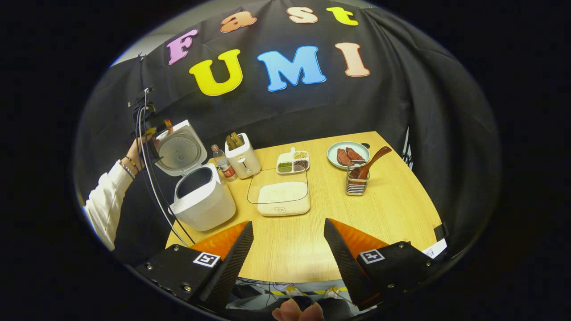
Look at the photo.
Q: Looking at this photo, what's the depth of the toaster @ (242, 158), in centimeters? Format: JSON
A: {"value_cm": 61.0}
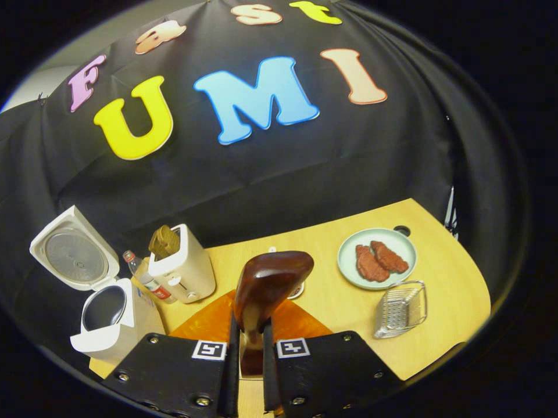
Q: Looking at this photo, what's the depth of the spot at (253, 287), in centimeters? Format: JSON
A: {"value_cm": 7.0}
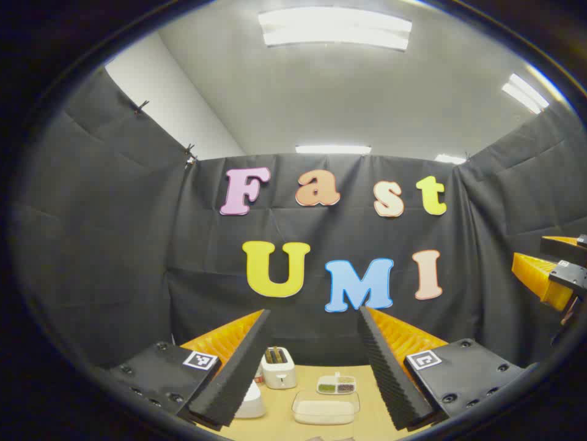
Q: Looking at this photo, what's the depth of the toaster @ (278, 367), in centimeters? Format: JSON
A: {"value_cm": 57.3}
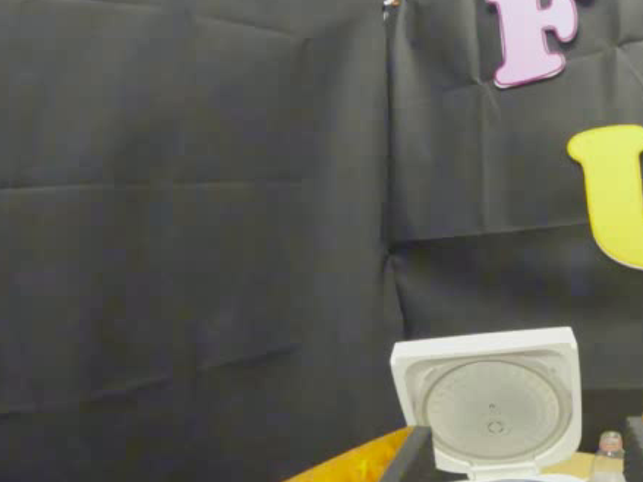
Q: Looking at this photo, what's the depth of the spot at (199, 180), in centimeters? Format: JSON
A: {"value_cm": 101.1}
